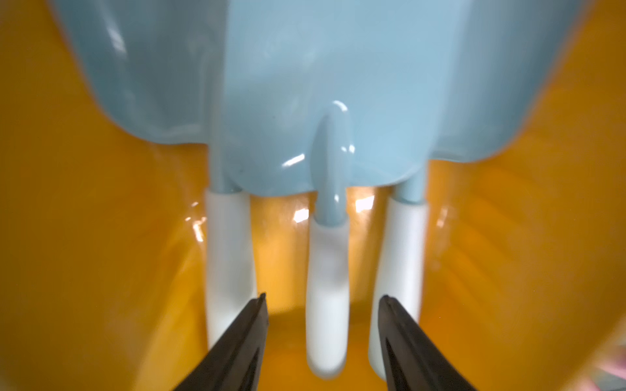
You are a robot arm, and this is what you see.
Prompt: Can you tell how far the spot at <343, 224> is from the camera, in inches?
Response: 3.4 in.

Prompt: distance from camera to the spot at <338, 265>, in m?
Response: Its depth is about 0.093 m.

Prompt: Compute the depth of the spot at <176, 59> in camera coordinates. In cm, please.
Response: 6.7 cm from the camera.

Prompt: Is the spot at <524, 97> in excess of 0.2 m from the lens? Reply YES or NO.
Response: NO.

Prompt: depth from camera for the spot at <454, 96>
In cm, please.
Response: Looks like 7.6 cm.

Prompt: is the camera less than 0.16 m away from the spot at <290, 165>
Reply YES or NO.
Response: YES.

